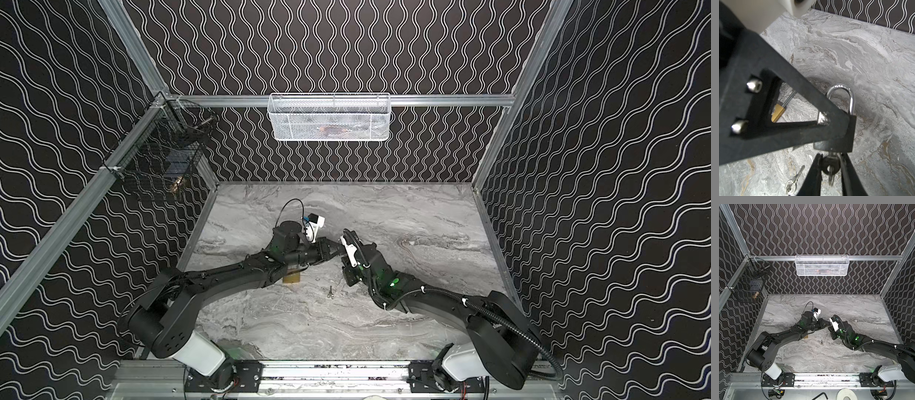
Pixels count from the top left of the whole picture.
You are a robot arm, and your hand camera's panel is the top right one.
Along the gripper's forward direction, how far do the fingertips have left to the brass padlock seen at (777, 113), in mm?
149 millimeters

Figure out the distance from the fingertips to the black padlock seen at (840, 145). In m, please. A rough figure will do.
0.02 meters

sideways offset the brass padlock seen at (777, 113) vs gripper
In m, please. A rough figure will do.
left: 0.12 meters

